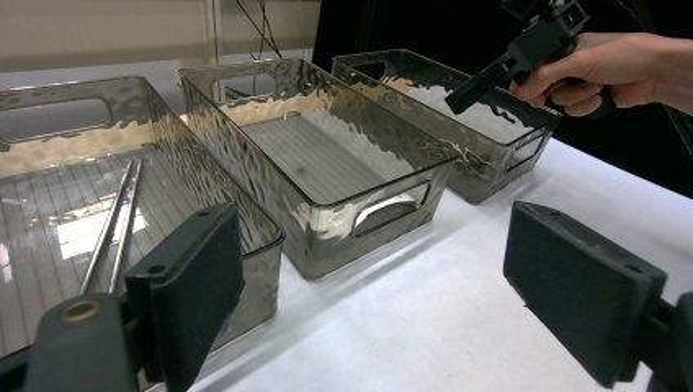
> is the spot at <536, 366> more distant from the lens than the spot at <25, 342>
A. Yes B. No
A
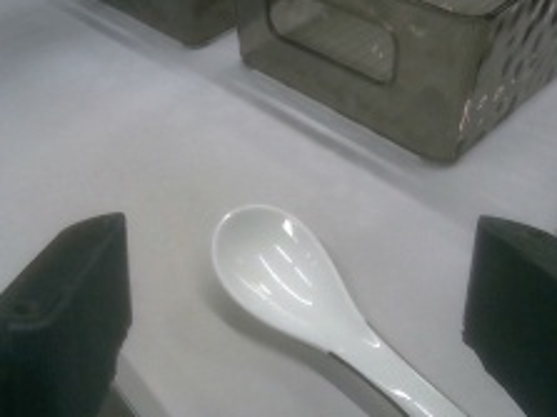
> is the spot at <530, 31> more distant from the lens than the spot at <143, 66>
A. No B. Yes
A
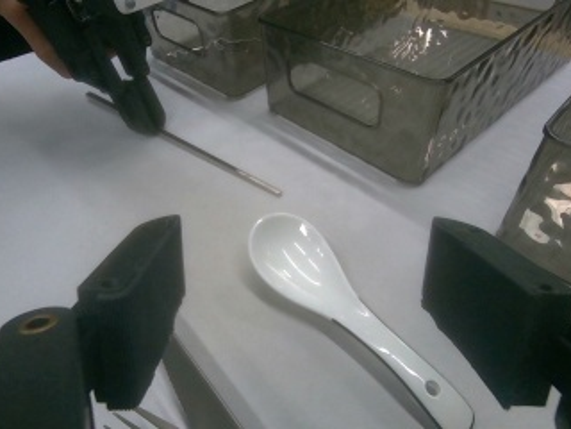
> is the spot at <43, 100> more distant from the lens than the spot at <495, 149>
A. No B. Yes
B
